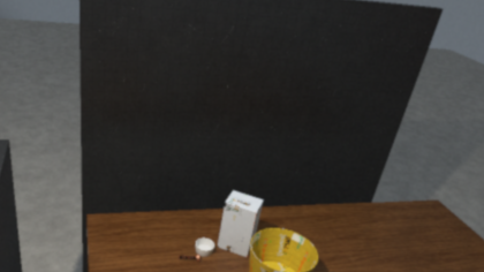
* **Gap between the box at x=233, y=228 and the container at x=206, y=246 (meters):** 0.015
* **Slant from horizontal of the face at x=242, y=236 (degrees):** 90
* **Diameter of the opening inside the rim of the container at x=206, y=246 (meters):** 0.037
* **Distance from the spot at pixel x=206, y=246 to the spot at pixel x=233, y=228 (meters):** 0.075
